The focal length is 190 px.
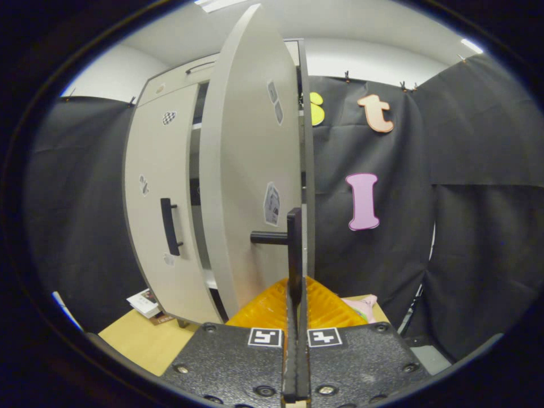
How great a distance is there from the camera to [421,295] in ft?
2.554

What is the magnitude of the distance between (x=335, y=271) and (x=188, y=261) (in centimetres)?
78.1

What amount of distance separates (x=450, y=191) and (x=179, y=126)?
3.756 feet

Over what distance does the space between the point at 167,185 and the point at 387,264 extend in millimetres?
1101

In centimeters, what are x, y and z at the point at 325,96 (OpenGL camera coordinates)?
(28.3, 70.9, -84.0)

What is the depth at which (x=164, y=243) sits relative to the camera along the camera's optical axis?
1.332 feet

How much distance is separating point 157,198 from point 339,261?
0.889 meters

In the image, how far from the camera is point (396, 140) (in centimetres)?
76.4

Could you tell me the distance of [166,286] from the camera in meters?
0.439

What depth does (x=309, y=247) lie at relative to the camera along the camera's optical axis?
0.337 metres

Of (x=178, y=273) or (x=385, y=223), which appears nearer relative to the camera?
(x=178, y=273)

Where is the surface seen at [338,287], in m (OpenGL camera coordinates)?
(0.368, -0.549, -0.896)

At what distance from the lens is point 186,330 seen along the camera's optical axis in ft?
1.627

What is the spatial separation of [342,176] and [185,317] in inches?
38.33

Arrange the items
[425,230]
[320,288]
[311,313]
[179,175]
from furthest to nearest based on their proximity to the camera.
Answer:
[425,230] → [179,175] → [320,288] → [311,313]

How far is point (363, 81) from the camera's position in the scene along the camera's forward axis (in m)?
0.794

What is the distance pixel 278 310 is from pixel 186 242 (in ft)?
1.221

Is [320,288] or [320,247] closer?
[320,288]

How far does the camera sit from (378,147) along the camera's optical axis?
2.623ft

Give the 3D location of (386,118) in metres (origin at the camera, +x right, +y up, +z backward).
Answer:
(0.629, 0.566, -0.772)

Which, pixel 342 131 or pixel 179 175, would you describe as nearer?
pixel 179 175

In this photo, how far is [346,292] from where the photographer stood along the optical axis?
35.10 inches

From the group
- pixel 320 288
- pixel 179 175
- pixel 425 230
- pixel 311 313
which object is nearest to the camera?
pixel 311 313
